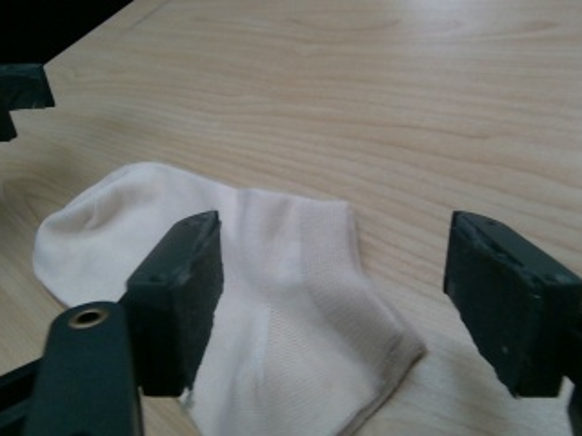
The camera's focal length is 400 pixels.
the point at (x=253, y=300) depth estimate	15 cm
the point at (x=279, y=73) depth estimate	27 cm
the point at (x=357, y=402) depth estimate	12 cm
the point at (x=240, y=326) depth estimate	15 cm
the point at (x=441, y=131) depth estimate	18 cm
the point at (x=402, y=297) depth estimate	14 cm
